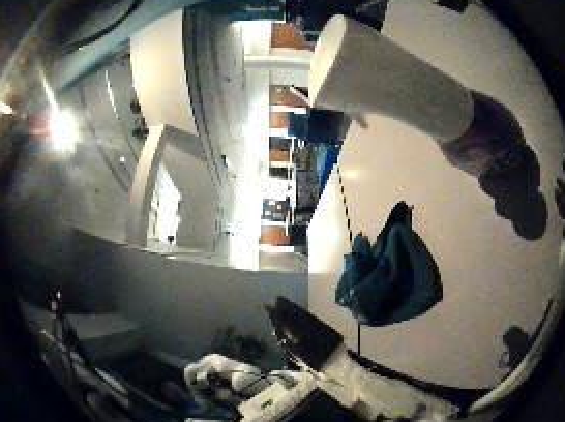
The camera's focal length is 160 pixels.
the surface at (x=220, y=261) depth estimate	2.6 m
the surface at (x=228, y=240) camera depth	4.9 m
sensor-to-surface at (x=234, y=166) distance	5.3 m
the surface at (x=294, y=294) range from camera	2.1 m
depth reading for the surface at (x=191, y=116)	2.8 m
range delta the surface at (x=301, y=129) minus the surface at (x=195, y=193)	-1.2 m
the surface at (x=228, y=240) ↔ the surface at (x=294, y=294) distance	3.4 m
